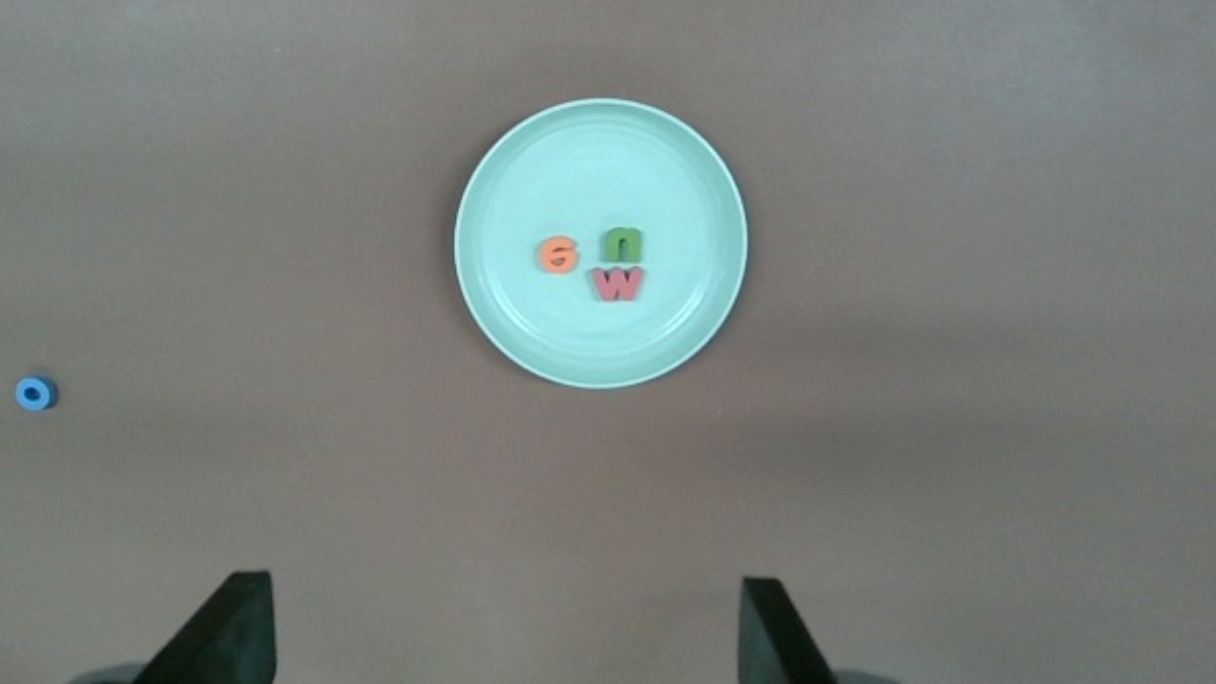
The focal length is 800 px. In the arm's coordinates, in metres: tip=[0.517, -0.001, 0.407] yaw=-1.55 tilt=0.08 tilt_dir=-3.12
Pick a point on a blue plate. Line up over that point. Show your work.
Blue plate: at (598, 220)
Going straight down, the gripper lands at: (544, 276)
Offset right in the picture ≈ 0.039 m
Offset up in the picture ≈ 0.039 m
Picture right, in the arm's axes = (cos(yaw), sin(yaw)) = (cos(-1.55), sin(-1.55)) = (0.021, -1.000)
Picture up, in the arm's axes = (-sin(yaw), cos(yaw)) = (1.000, 0.021)
Move = offset right * picture right + offset up * picture up = 0.039 * (0.021, -1.000) + 0.039 * (1.000, 0.021) = (0.040, -0.038) m
New position = tip + move = (0.517, -0.001) + (0.040, -0.038) = (0.557, -0.039) m
Length of the move = sqrt(0.040^2 + (-0.038)^2) = 0.055 m
Lined up before moving (within 0.02 m)? 0.055 >= 0.02, so no
